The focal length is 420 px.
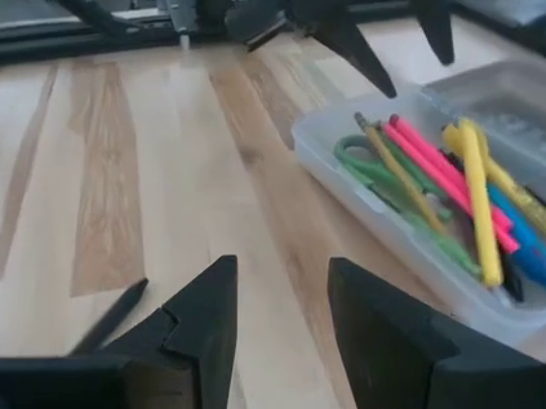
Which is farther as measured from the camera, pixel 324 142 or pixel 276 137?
pixel 276 137

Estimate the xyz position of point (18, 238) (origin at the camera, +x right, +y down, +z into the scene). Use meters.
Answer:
(-0.180, 0.024, 0.284)

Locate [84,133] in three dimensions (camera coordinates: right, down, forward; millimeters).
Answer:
(-181, -68, 390)

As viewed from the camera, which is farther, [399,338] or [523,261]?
[523,261]

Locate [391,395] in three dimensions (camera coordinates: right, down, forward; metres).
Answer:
(0.020, 0.032, 0.072)

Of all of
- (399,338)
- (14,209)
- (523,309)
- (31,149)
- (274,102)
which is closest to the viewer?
(399,338)

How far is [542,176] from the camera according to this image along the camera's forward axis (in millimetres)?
299

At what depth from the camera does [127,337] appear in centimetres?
6.4

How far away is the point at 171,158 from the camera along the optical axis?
36.1 cm

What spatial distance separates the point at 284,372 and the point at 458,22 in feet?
1.99

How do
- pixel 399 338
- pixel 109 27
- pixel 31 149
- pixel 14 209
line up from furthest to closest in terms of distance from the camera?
pixel 109 27, pixel 31 149, pixel 14 209, pixel 399 338

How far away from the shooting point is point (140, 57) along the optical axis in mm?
535

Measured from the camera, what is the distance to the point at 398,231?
252mm

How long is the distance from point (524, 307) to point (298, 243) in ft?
0.44

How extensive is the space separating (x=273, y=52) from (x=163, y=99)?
0.584ft

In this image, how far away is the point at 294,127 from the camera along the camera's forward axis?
33.8 centimetres

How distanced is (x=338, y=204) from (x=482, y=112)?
0.20 m

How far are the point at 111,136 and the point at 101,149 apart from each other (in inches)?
0.84

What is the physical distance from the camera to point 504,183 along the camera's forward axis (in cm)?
30.0

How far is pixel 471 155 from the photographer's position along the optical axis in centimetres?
30.6

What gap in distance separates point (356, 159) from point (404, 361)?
0.29 metres

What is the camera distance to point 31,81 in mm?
481
